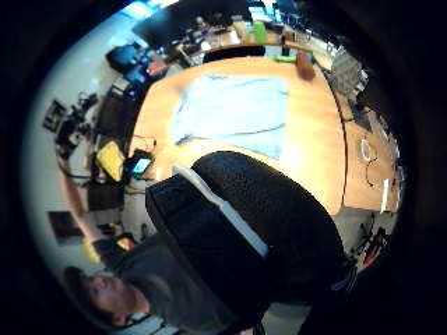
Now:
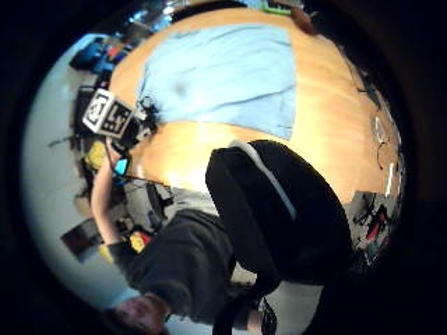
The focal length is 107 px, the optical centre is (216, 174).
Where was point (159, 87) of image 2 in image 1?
[193, 112]
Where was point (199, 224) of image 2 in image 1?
hidden
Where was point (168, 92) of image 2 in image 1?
[198, 118]
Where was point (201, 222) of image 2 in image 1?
hidden
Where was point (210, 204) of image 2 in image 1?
hidden
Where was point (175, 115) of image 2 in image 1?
[201, 135]
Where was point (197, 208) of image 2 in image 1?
hidden
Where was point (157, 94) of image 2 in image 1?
[189, 117]
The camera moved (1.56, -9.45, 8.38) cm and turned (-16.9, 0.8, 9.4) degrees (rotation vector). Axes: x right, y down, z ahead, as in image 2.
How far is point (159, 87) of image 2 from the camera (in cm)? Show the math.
Same point in image 1: (193, 112)
Lens distortion: too large to triangulate
Depth ≈ 25.6 cm
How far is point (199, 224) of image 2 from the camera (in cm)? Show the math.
Same point in image 1: hidden, so can't triangulate
Depth ≈ 44.2 cm
